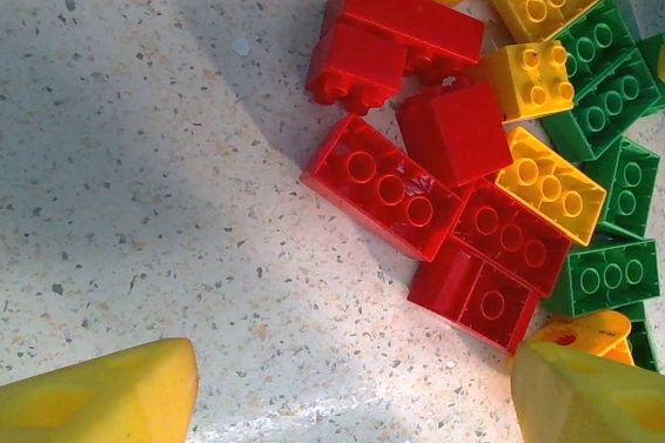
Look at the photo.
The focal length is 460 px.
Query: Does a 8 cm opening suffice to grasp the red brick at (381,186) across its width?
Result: yes
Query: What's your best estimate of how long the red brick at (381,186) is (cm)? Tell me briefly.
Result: It measures roughly 6.5 cm.
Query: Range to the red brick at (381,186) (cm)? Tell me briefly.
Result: It's about 19.0 cm away.
